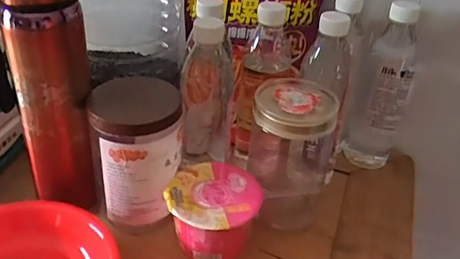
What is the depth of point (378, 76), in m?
0.559
